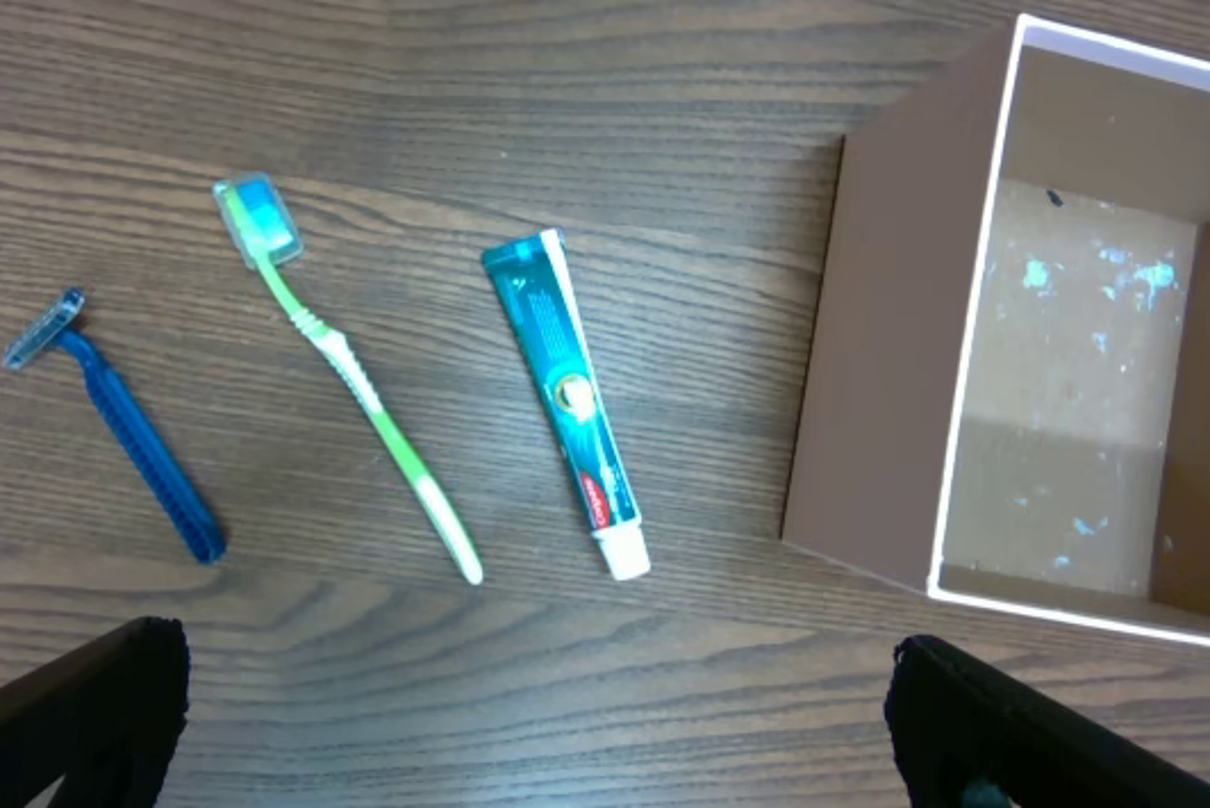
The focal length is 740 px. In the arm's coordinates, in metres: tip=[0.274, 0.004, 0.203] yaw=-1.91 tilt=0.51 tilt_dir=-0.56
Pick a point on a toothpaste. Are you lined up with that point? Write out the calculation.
Toothpaste: pixel (567, 399)
Going straight down, the gripper lands at: (465, 503)
Error right in the image ≈ 0.039 m
Error up in the image ≈ 0.043 m
Image right, in the arm's axes = (cos(yaw), sin(yaw)) = (cos(-1.91), sin(-1.91)) = (-0.333, -0.943)
Image up, in the arm's axes = (-sin(yaw), cos(yaw)) = (0.943, -0.333)
Move = error right · image right + error up · image up = 0.039 · (-0.333, -0.943) + 0.043 · (0.943, -0.333) = (0.028, -0.051) m
Target = tip + move = (0.274, 0.004) + (0.028, -0.051) = (0.302, -0.047) m
Distance to move = √(0.028² + (-0.051)²) = 0.058 m
Lined up (within 0.02 m)? 0.058 ≥ 0.02, so no
